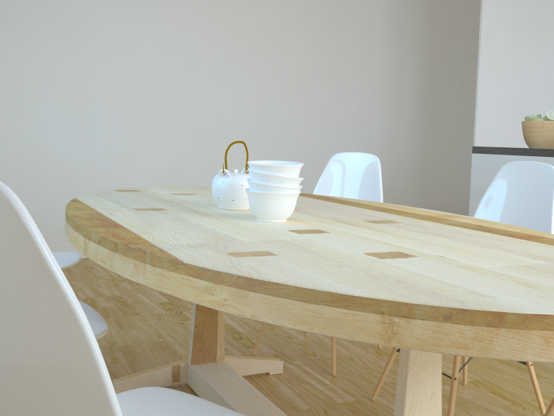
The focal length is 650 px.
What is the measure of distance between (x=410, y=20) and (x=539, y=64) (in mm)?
1465

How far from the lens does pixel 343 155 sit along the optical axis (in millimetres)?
3149

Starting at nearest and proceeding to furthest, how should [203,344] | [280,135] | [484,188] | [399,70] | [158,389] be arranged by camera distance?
1. [158,389]
2. [203,344]
3. [484,188]
4. [280,135]
5. [399,70]

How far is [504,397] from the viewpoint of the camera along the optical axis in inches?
99.4

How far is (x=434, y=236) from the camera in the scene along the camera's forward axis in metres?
1.57

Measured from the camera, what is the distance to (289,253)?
126 cm

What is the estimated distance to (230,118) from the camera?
5349mm

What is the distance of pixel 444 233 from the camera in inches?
64.2

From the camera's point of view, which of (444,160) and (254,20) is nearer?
(254,20)

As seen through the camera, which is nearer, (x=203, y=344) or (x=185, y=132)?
(x=203, y=344)

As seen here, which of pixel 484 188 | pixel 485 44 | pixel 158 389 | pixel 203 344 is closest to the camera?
pixel 158 389

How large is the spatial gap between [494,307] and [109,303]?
120 inches

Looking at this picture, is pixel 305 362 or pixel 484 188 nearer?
pixel 305 362

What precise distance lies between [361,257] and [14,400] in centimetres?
69

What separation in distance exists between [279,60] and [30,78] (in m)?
2.01

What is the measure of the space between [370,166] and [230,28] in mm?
2670

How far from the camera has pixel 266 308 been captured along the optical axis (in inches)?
40.3

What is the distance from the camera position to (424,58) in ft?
20.2

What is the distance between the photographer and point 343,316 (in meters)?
0.96

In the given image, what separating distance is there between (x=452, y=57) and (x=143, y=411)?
5793mm

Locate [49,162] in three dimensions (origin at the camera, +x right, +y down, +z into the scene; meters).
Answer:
(-1.67, -0.34, 4.76)

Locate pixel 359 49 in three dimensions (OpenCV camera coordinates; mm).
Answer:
(745, -1430, 5824)

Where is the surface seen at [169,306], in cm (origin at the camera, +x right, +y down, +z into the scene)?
(-60, 55, 365)
